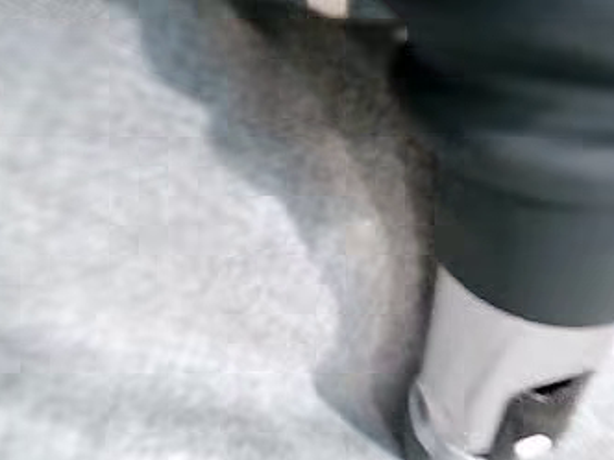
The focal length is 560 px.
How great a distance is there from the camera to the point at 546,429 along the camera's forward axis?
69 millimetres

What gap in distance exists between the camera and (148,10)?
8.0cm

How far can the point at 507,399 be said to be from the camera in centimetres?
6.3

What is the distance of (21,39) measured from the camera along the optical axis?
74mm

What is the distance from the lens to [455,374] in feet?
0.218

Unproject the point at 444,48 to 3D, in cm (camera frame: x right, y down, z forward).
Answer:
(1.4, -1.8, 5.5)

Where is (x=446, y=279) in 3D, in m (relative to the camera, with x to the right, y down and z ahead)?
(0.016, 0.006, 0.062)

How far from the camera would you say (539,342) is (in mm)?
58

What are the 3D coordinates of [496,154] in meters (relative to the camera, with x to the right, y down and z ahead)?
(0.019, -0.008, 0.054)

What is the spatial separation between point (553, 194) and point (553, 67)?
0.042ft

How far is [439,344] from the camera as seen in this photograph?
0.221ft

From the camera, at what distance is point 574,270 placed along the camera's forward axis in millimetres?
56

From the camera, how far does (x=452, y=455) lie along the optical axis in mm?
76
